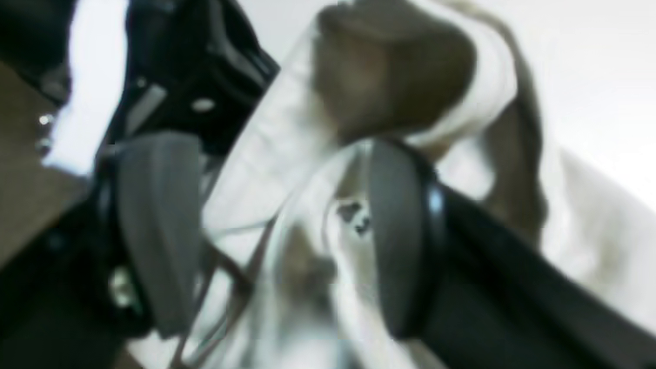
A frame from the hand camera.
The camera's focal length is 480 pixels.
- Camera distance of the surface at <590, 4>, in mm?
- It's about 209 mm away.
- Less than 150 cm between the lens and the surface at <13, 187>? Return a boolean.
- true
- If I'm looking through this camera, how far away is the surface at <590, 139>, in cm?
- 19.5 cm, roughly.
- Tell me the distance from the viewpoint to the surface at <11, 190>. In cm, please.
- Roughly 106.9 cm.
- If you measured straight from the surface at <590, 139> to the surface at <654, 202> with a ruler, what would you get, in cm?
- Close to 3.2 cm.
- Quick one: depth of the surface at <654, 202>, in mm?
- 186 mm or so.
